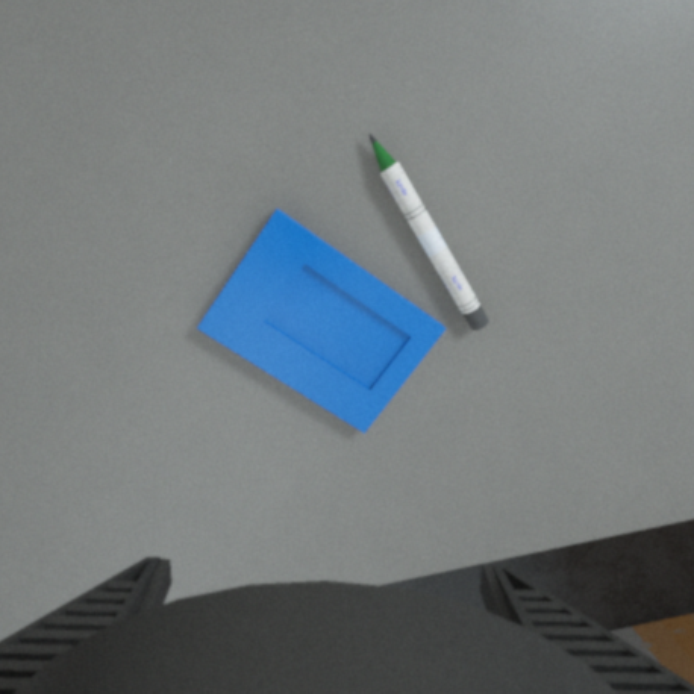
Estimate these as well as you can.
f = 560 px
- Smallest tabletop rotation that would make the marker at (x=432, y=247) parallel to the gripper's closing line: 56 deg
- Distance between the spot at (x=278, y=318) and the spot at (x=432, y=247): 0.10 m
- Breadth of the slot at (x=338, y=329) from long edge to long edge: 0.04 m
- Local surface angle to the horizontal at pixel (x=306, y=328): 0 deg
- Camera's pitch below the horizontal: 71 deg
